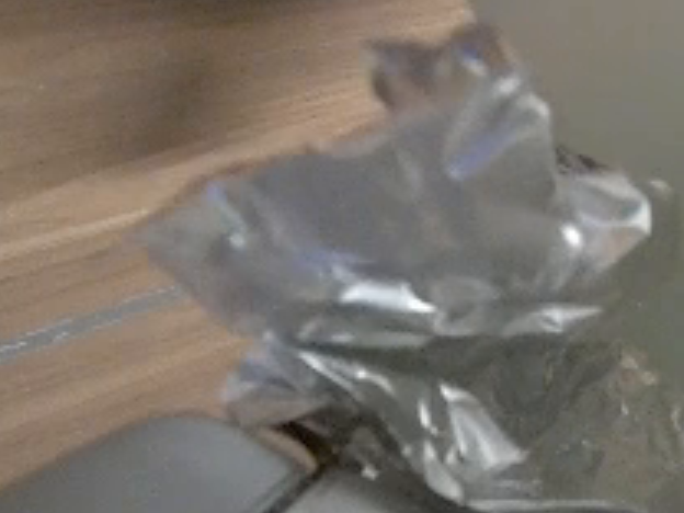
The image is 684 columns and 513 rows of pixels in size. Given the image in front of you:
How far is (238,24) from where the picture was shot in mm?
258

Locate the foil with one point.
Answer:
(422, 228)

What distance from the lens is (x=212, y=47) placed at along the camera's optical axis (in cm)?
26.3

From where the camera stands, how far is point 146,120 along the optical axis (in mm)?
281

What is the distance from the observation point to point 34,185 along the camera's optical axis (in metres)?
0.287

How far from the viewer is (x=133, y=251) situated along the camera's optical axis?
1.149 ft

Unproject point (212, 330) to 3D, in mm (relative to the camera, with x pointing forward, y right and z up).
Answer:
(466, -68, -41)

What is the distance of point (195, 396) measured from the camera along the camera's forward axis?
55.7 cm

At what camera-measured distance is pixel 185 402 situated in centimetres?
56.2

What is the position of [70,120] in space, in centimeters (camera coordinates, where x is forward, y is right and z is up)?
(26.8, -7.6, 3.6)

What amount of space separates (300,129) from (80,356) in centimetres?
17.0

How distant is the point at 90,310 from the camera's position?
377 mm
